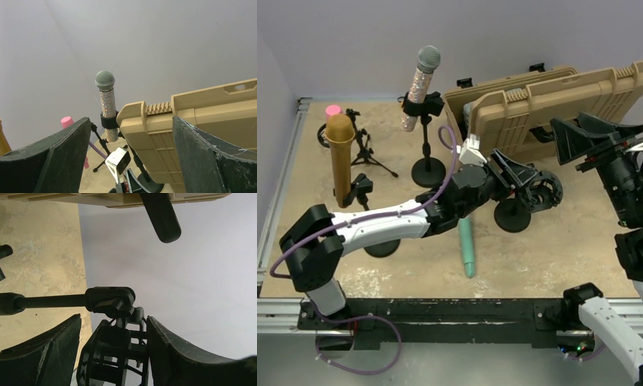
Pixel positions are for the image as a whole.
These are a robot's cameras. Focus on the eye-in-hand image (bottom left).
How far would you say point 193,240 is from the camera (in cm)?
53.5

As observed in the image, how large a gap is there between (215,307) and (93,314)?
40.8 cm

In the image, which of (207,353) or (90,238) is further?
(90,238)

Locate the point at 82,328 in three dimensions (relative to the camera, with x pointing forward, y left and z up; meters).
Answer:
(0.558, 0.151, -0.127)

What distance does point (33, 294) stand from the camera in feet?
1.235

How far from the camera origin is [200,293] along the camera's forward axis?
21.53 inches

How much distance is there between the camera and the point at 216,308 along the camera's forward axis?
53.9cm

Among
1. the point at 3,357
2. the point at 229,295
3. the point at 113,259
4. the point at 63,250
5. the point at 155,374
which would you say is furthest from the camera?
the point at 113,259

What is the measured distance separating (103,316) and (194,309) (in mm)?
313

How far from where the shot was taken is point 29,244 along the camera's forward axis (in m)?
0.374

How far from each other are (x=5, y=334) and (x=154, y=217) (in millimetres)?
330

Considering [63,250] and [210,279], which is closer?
[63,250]

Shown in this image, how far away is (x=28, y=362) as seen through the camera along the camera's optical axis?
0.060m

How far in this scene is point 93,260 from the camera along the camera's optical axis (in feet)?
2.029

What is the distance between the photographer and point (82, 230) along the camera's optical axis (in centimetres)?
61.4

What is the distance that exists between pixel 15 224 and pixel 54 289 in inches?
6.72

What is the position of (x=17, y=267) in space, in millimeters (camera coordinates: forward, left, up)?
(341, 227, 45)
